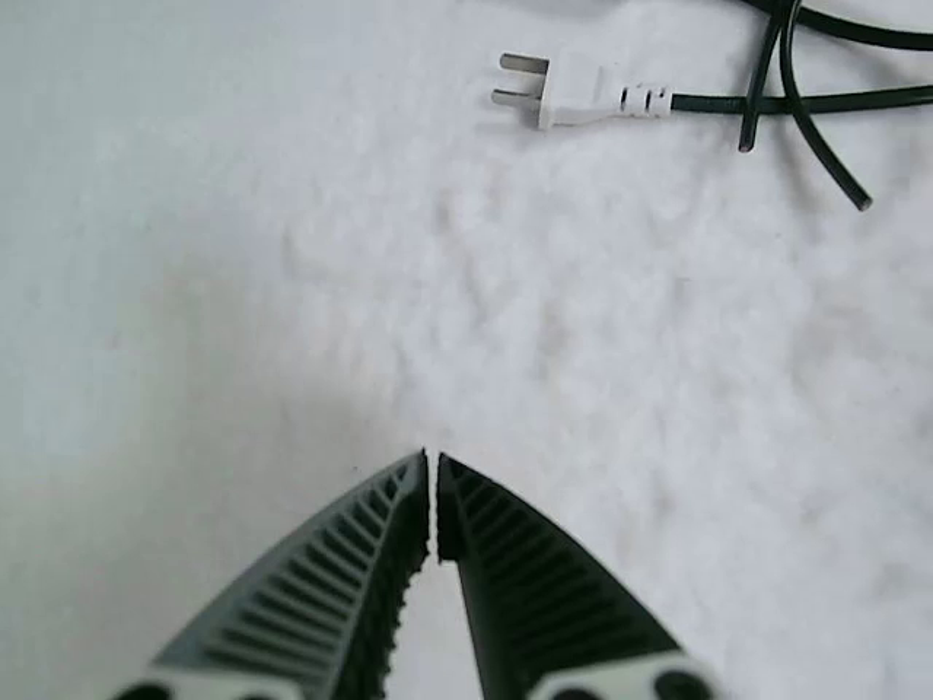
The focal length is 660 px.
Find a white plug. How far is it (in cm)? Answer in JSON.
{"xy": [578, 91], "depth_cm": 19.1}
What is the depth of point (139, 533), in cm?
19.1
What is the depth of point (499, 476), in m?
0.176
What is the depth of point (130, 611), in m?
0.185
